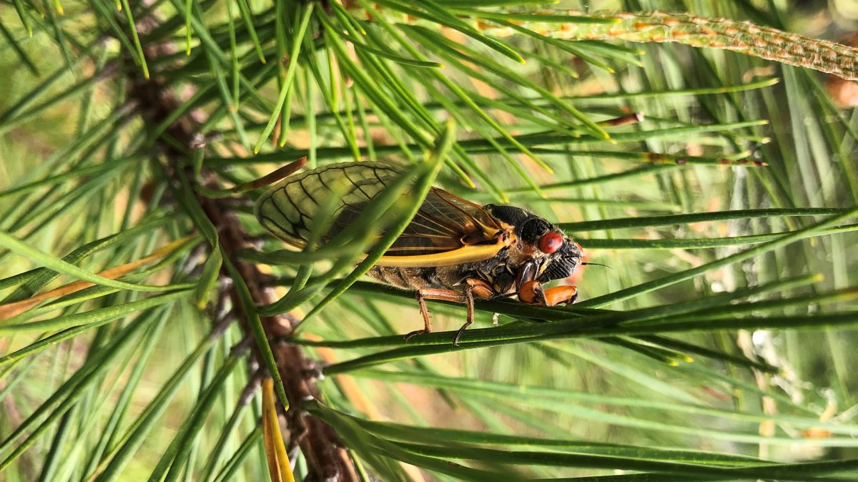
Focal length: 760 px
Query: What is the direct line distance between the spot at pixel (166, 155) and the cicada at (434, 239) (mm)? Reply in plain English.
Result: Straight line: 34mm.
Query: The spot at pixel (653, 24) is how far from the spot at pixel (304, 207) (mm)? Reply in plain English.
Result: Roughly 38mm.
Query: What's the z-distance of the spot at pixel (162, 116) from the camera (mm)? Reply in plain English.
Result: It's roughly 91mm from the lens.
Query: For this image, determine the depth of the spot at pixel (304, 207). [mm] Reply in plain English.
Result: The spot at pixel (304, 207) sits about 76mm away.
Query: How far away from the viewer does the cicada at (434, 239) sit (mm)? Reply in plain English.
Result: Estimated at 83mm.
